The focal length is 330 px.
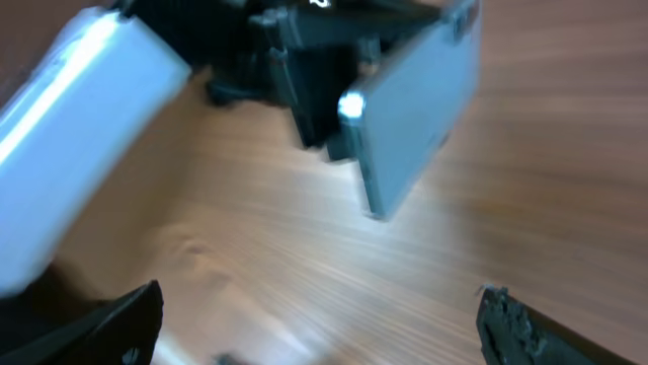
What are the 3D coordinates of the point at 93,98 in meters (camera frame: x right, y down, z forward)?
(-0.134, -0.049, 0.193)

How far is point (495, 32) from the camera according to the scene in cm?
46.4

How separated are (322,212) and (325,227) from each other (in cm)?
2.6

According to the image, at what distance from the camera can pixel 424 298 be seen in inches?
16.28

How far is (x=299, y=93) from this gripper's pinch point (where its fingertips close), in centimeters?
15.2

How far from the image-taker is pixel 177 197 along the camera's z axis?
78.5 centimetres

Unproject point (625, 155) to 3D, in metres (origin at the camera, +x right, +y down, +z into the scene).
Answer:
(0.322, -0.028, 0.345)

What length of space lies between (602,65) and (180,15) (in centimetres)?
45.3

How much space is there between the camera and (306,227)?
54.8 cm

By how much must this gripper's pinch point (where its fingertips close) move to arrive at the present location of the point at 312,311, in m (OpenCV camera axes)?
(-0.013, 0.162, 0.402)

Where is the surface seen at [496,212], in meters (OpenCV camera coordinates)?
(0.213, 0.037, 0.396)

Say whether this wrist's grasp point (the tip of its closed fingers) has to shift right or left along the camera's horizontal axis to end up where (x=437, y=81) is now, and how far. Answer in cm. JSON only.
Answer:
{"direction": "right", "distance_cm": 7.0}

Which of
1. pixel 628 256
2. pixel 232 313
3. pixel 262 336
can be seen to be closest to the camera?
pixel 628 256

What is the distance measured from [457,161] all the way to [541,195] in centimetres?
10.5

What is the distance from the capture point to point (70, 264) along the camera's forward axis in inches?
39.89

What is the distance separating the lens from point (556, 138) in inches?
15.13

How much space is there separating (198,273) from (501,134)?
59.2cm

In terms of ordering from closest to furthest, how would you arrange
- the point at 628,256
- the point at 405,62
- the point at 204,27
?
the point at 405,62, the point at 204,27, the point at 628,256

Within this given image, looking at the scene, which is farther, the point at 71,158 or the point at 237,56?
the point at 237,56

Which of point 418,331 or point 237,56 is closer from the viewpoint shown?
point 237,56

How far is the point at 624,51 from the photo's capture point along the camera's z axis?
37.2 centimetres

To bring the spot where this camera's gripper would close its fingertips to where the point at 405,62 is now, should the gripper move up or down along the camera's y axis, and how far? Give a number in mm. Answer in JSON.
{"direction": "up", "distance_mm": 95}

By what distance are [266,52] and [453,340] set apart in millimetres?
371

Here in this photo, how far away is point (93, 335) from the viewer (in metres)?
0.067

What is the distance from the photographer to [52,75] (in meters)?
0.183

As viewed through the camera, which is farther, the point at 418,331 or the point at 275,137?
the point at 275,137

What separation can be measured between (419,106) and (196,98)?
80.2 centimetres
